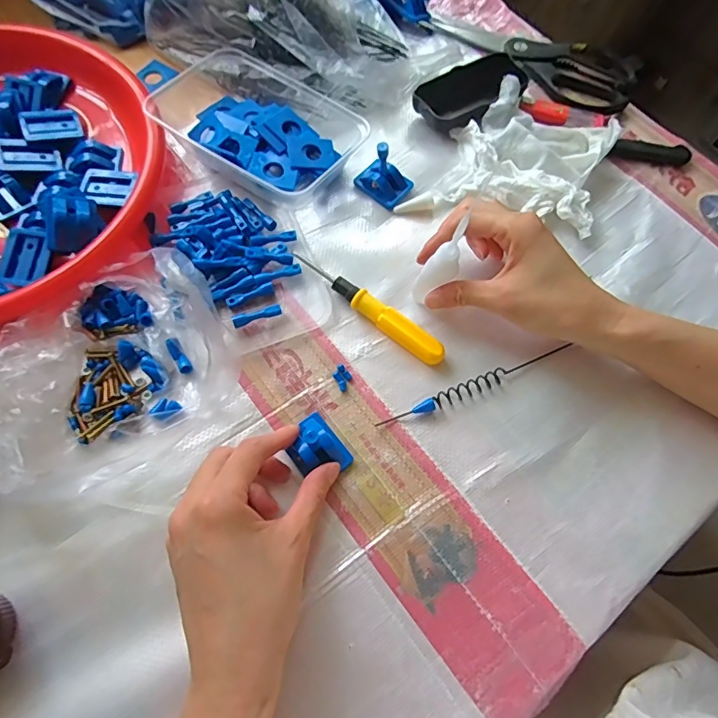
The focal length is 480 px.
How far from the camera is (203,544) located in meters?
0.249

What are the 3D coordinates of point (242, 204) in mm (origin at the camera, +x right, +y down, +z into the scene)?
(-98, -130, 401)

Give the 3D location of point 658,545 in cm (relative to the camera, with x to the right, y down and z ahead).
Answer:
(20.2, 12.6, 32.2)

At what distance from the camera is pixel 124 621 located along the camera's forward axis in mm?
291

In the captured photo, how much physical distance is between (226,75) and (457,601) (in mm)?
487

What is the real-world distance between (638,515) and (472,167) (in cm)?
31.3

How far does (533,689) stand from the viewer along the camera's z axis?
0.938 ft

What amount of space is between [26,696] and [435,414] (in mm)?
299

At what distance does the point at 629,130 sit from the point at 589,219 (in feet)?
0.482

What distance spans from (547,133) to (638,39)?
1.445 meters

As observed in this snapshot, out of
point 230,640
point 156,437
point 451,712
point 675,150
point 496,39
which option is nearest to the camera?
point 230,640

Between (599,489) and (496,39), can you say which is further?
(496,39)

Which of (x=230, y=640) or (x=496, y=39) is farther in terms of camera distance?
(x=496, y=39)

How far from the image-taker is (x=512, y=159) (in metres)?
0.430

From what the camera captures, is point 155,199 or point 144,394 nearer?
point 144,394

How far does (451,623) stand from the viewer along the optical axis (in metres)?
0.296

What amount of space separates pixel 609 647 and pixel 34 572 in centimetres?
41.7

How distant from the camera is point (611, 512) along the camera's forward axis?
1.078 ft

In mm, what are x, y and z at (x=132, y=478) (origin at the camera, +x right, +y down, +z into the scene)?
(-151, 80, 319)

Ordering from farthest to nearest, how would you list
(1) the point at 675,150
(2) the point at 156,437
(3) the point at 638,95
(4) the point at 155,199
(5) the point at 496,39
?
1. (3) the point at 638,95
2. (5) the point at 496,39
3. (1) the point at 675,150
4. (4) the point at 155,199
5. (2) the point at 156,437

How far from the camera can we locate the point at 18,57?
0.446 m

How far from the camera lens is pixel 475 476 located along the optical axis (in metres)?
0.330

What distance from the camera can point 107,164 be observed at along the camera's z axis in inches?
16.15
